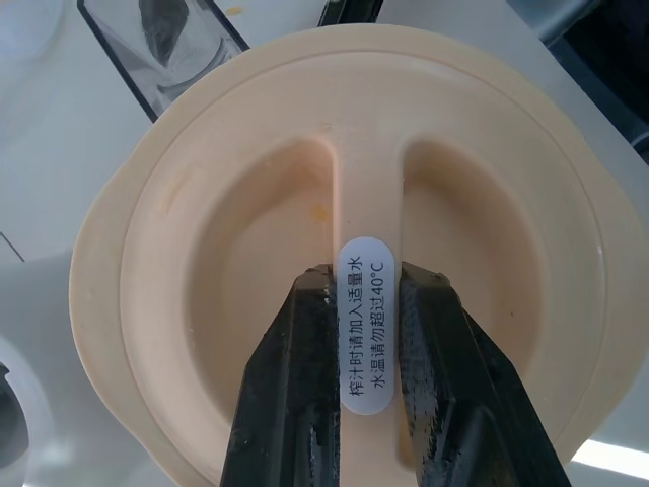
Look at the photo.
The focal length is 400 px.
how far is the point at (22, 54) from the point at (206, 242) in real life
(A) 28.6 centimetres
(B) 53.0 centimetres
(C) 98.2 centimetres
(D) 15.4 centimetres
A

Camera-to-point at (229, 174) range?
(A) 21.4 centimetres
(B) 10.2 centimetres
B

Can you tell how far the point at (451, 469) is from the camera?
(A) 6.5 centimetres
(B) 4.1 centimetres
A

